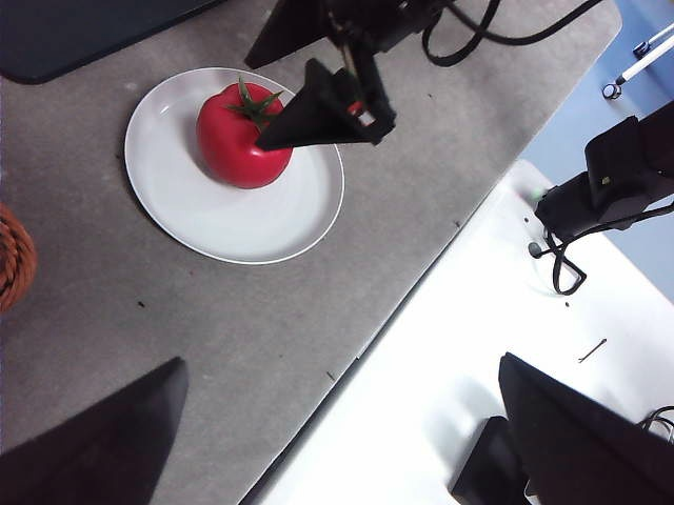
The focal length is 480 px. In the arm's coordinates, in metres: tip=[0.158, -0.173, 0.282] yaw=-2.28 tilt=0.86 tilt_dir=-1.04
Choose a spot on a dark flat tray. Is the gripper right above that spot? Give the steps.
Dark flat tray: at (63, 32)
Going straight down, the gripper lands at: (217, 441)
Gap right in the image: about -0.162 m
Gap up in the image: about 0.309 m
Image right, in the arm's axes = (cos(yaw), sin(yaw)) = (cos(-2.28), sin(-2.28)) = (-0.651, -0.759)
Image up, in the arm's axes = (-sin(yaw), cos(yaw)) = (0.759, -0.651)
Move = gap right * image right + gap up * image up = -0.162 * (-0.651, -0.759) + 0.309 * (0.759, -0.651) = (0.340, -0.078) m
Target = tip + move = (0.158, -0.173) + (0.340, -0.078) = (0.498, -0.251) m
Distance to move = sqrt(0.340^2 + (-0.078)^2) = 0.349 m
Lined up (within 0.02 m)? 0.349 >= 0.02, so no
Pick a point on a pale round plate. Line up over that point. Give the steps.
Pale round plate: at (232, 215)
Going straight down, the gripper lands at: (217, 441)
Gap right in the image: about -0.009 m (as if seen from straight overhead; perspective puts the point's pixel right of the landing spot)
Gap up in the image: about 0.178 m
Image right, in the arm's axes = (cos(yaw), sin(yaw)) = (cos(-2.28), sin(-2.28)) = (-0.651, -0.759)
Image up, in the arm's axes = (-sin(yaw), cos(yaw)) = (0.759, -0.651)
Move = gap right * image right + gap up * image up = -0.009 * (-0.651, -0.759) + 0.178 * (0.759, -0.651) = (0.141, -0.109) m
Target = tip + move = (0.158, -0.173) + (0.141, -0.109) = (0.299, -0.282) m
Distance to move = sqrt(0.141^2 + (-0.109)^2) = 0.178 m
Lined up already (within 0.02 m)? 0.178 >= 0.02, so no
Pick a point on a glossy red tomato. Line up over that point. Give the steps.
Glossy red tomato: at (242, 137)
Going straight down, the gripper lands at: (217, 441)
Gap right in the image: about -0.014 m (as if seen from straight overhead; perspective puts the point's pixel right of the landing spot)
Gap up in the image: about 0.212 m
Image right, in the arm's axes = (cos(yaw), sin(yaw)) = (cos(-2.28), sin(-2.28)) = (-0.651, -0.759)
Image up, in the arm's axes = (-sin(yaw), cos(yaw)) = (0.759, -0.651)
Move = gap right * image right + gap up * image up = -0.014 * (-0.651, -0.759) + 0.212 * (0.759, -0.651) = (0.170, -0.127) m
Target = tip + move = (0.158, -0.173) + (0.170, -0.127) = (0.328, -0.300) m
Distance to move = sqrt(0.170^2 + (-0.127)^2) = 0.212 m
Lined up already (within 0.02 m)? 0.212 >= 0.02, so no
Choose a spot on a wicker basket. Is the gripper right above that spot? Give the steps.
Wicker basket: at (10, 258)
Going straight down, the gripper lands at: (217, 441)
Gap right in the image: about -0.136 m
Gap up in the image: about 0.090 m
Image right, in the arm's axes = (cos(yaw), sin(yaw)) = (cos(-2.28), sin(-2.28)) = (-0.651, -0.759)
Image up, in the arm's axes = (-sin(yaw), cos(yaw)) = (0.759, -0.651)
Move = gap right * image right + gap up * image up = -0.136 * (-0.651, -0.759) + 0.090 * (0.759, -0.651) = (0.157, 0.045) m
Target = tip + move = (0.158, -0.173) + (0.157, 0.045) = (0.315, -0.128) m
Distance to move = sqrt(0.157^2 + 0.045^2) = 0.163 m
Lined up (within 0.02 m)? 0.163 >= 0.02, so no
